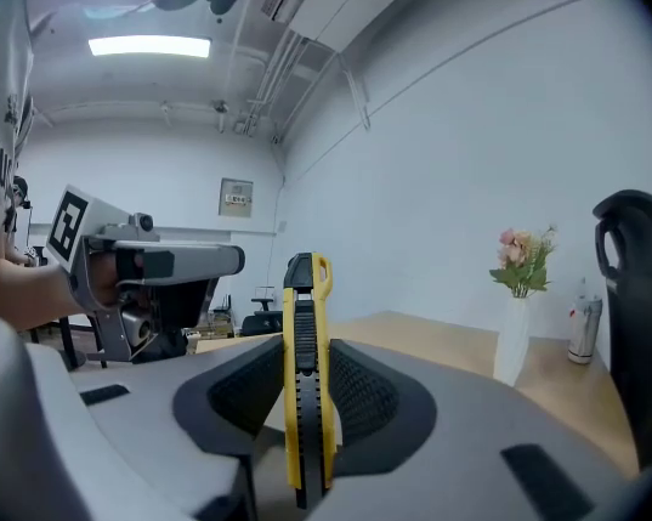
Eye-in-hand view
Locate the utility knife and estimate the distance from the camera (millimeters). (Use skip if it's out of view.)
(305, 361), 103 mm
